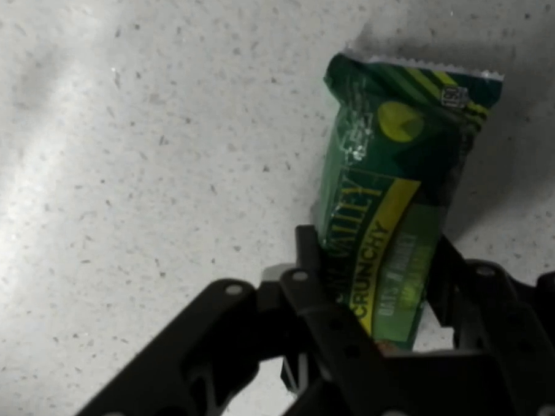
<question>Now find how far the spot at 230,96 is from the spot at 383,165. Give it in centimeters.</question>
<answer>5.7 cm</answer>
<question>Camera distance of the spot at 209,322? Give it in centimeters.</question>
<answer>10.7 cm</answer>
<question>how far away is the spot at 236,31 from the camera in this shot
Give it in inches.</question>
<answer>5.6 in</answer>
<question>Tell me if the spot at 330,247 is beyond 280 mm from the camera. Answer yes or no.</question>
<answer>no</answer>
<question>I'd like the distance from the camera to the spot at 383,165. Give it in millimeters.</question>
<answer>129 mm</answer>
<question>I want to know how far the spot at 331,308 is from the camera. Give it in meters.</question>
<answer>0.105 m</answer>
